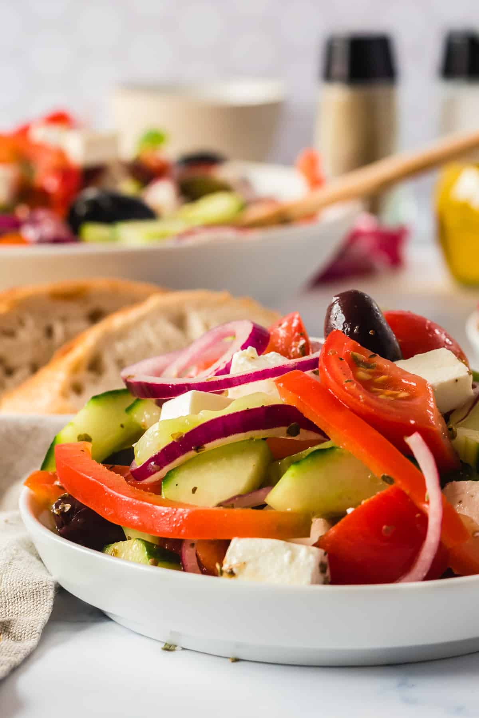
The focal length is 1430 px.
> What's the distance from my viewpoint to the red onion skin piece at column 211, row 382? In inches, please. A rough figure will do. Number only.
17
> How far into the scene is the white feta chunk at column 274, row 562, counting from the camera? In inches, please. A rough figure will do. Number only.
15
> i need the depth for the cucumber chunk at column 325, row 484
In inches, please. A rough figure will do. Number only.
15
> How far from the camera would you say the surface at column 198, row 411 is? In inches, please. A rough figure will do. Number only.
16
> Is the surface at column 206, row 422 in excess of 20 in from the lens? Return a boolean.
False
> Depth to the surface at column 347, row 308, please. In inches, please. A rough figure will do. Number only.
17
